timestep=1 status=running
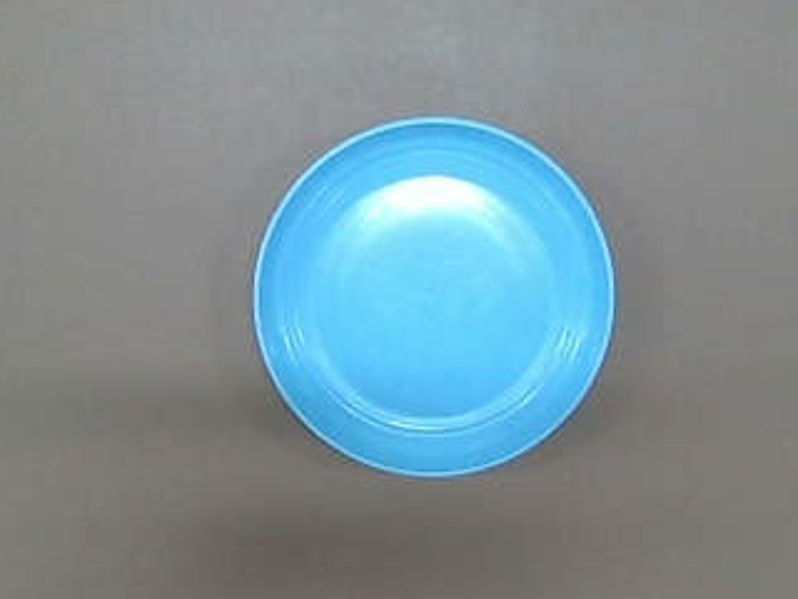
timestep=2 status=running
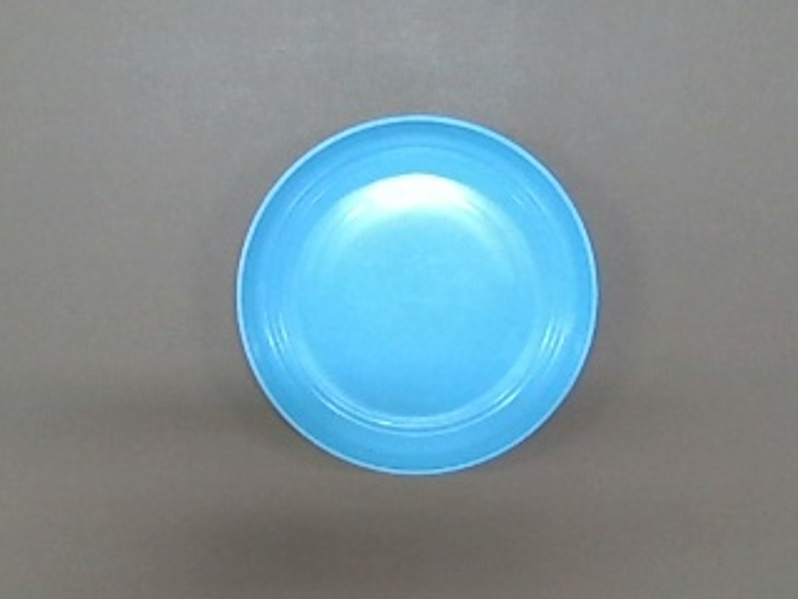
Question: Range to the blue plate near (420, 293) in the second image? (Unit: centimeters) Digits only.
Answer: 54.8

